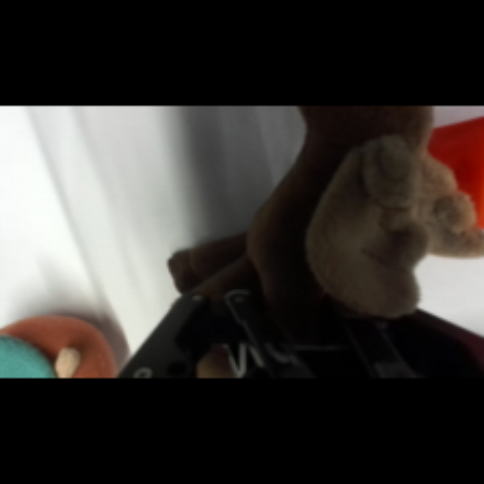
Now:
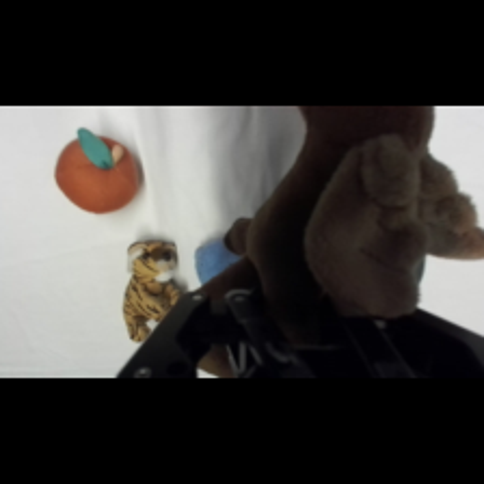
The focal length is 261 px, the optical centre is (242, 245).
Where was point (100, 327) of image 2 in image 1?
out of view
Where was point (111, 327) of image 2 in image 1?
out of view
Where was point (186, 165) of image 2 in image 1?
hidden
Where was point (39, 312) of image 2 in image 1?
out of view
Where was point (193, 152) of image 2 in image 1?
hidden
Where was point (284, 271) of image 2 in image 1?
moved
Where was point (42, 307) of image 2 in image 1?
out of view
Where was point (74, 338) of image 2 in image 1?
out of view
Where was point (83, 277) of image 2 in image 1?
out of view
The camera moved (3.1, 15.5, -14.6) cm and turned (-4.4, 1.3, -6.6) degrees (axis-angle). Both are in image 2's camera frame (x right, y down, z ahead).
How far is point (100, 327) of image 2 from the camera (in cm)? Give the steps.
In image 1: out of view, so can't triangulate
Depth ≈ 44.3 cm
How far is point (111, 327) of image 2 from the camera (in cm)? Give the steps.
In image 1: out of view, so can't triangulate
Depth ≈ 44.2 cm
